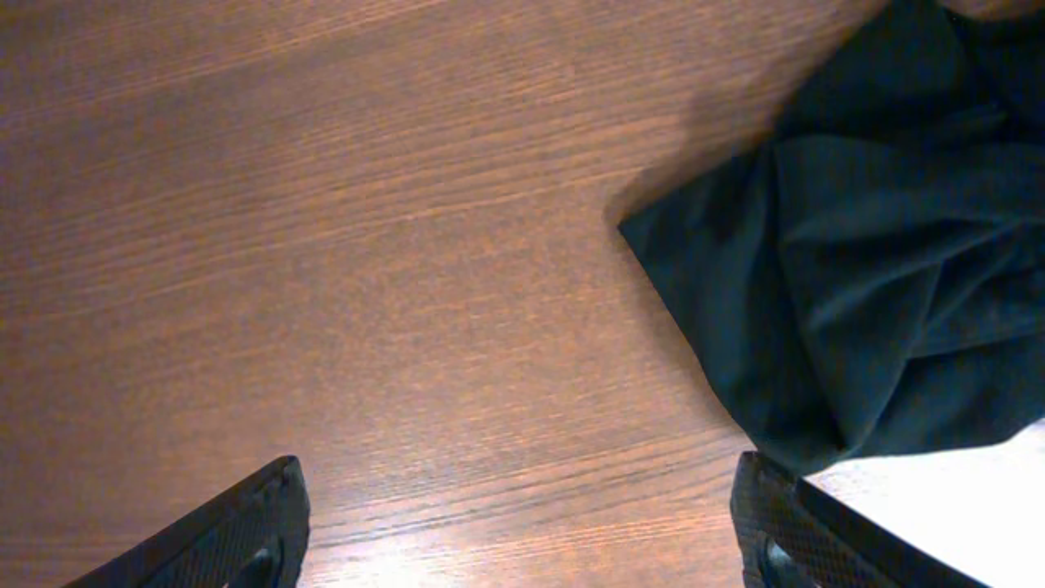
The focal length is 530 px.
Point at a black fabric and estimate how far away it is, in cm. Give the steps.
Location: (843, 255)
Edge pixels: (832, 57), (832, 461)
Span in the image = 461 − 57 = 404 px
Actual span ≈ 18.1 cm
Distance = focal length × actual span / span in the image = 530 × 18.1 / 404 = 23.7 cm
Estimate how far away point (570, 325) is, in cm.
27.2
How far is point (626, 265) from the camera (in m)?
0.266
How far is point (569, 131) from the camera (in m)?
0.262
